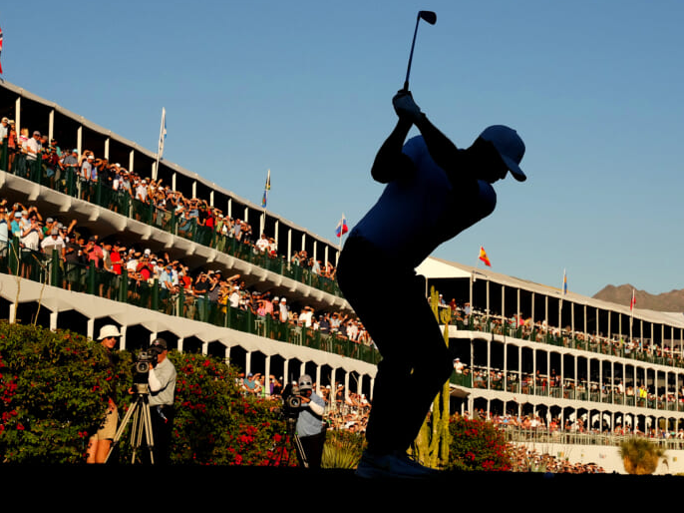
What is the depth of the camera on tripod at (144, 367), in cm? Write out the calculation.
Edge pixels: (144, 349), (144, 383)
True size ~ 34.8 cm
Size in the image = 383 - 349 = 34 px
Focal length ~ 1210 px
Distance = focal length * true size / size in the image = 1210 * 34.8 / 34 = 1238.5 cm
